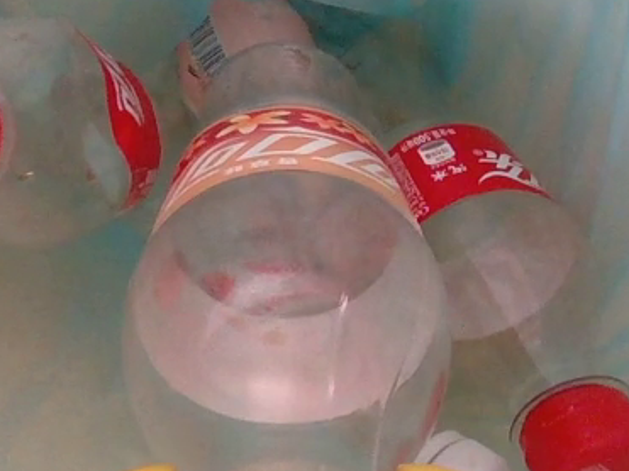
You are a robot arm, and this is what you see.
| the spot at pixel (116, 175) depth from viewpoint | 0.175 metres. |
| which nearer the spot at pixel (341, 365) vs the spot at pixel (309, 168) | The spot at pixel (341, 365). |
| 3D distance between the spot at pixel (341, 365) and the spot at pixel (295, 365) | 0.007 metres. |
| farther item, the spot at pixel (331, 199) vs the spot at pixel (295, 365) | The spot at pixel (331, 199). |
